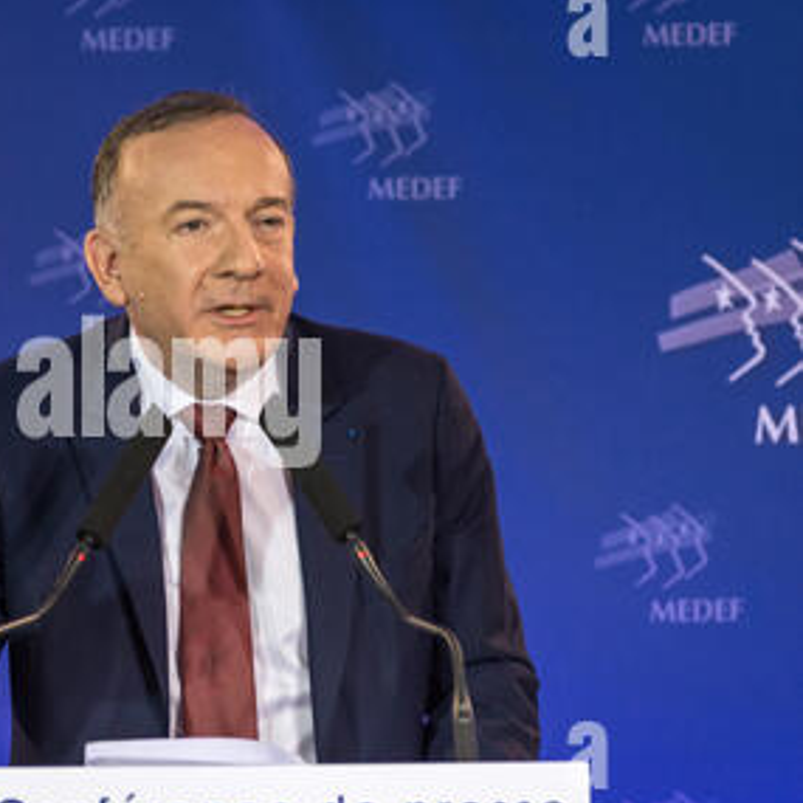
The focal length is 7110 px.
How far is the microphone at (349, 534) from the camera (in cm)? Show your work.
Opposite edges: (312, 463), (479, 753)
Real size parallel to the image plane ~ 24.4 cm
Apparent size = sqrt((479 - 312)**2 + (753 - 463)**2) = 335 px
Distance from the camera = focal length * real size / apparent size = 7110 * 24.4 / 335 = 517.9 cm
